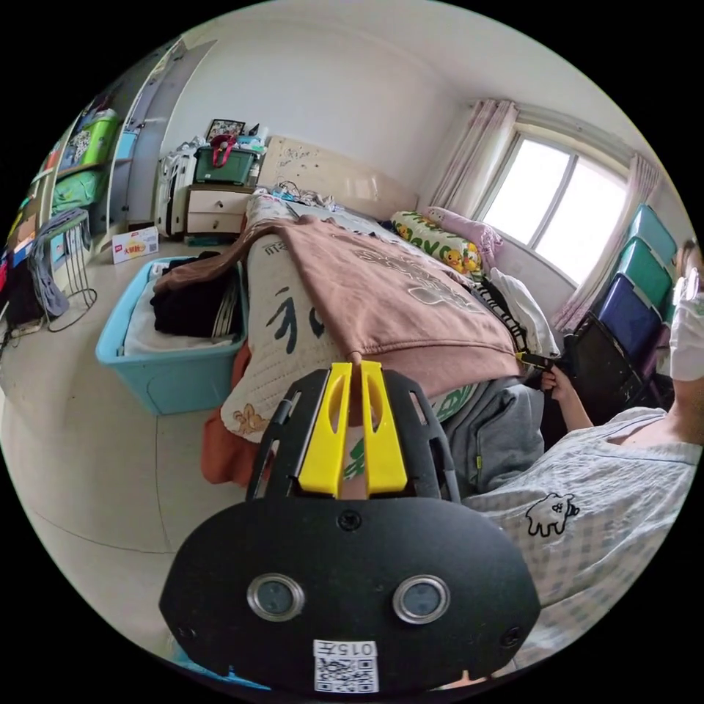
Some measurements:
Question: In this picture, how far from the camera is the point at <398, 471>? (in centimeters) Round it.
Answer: ~6 cm

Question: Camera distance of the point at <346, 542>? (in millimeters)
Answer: ~40 mm

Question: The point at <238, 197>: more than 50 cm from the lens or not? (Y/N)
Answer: Y

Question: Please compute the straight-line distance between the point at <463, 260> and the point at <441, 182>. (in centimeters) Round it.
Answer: ~155 cm

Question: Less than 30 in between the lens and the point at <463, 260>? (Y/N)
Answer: N

